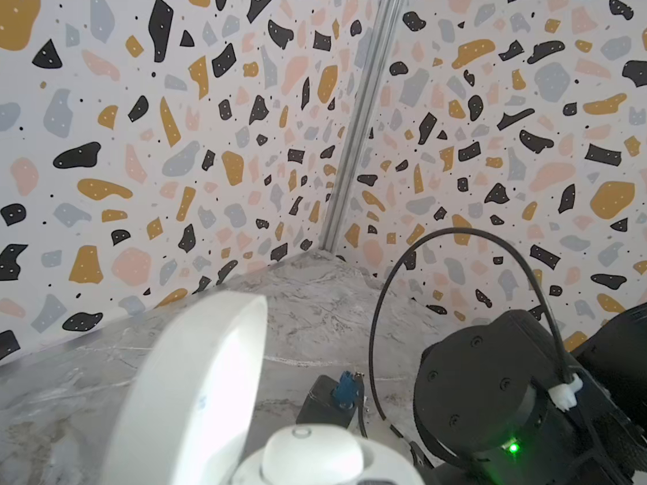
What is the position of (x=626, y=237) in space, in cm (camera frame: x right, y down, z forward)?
(51.9, -0.5, 66.6)

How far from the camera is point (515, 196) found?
747mm

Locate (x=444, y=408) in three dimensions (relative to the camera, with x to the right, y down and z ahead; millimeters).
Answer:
(57, 74, 178)

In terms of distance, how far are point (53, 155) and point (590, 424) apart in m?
0.490

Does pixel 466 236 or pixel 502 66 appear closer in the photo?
pixel 502 66

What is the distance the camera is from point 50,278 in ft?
1.477

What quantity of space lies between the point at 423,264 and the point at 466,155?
0.230 metres

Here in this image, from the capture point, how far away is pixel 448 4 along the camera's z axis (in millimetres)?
757

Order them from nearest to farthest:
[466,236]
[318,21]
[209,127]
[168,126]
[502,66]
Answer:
[168,126]
[209,127]
[318,21]
[502,66]
[466,236]

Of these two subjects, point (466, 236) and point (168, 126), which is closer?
point (168, 126)

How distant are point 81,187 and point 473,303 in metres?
0.719

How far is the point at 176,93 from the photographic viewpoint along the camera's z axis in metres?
0.499

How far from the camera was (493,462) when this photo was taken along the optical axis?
159 mm

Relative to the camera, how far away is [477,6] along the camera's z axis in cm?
73.6

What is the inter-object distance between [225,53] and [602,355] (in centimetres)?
52.1

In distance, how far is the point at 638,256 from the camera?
2.167ft

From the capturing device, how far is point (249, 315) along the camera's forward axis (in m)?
0.090
